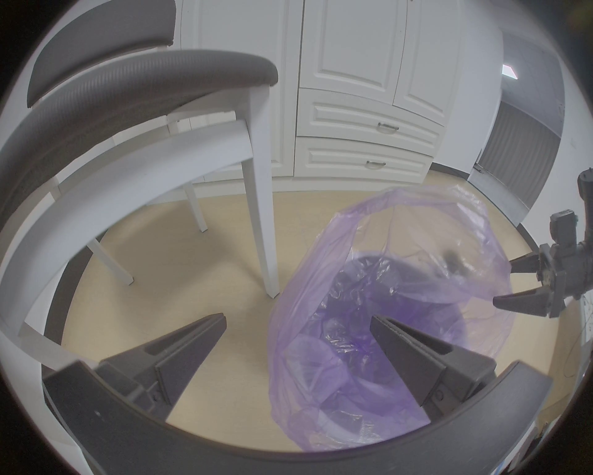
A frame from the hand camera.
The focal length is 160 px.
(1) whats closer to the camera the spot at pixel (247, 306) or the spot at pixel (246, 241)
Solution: the spot at pixel (247, 306)
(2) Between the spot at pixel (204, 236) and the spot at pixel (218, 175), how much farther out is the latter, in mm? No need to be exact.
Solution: about 95 millimetres
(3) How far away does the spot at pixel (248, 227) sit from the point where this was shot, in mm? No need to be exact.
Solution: about 582 millimetres
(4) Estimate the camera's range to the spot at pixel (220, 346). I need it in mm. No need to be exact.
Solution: about 303 millimetres
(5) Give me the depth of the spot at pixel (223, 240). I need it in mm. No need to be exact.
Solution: about 528 millimetres
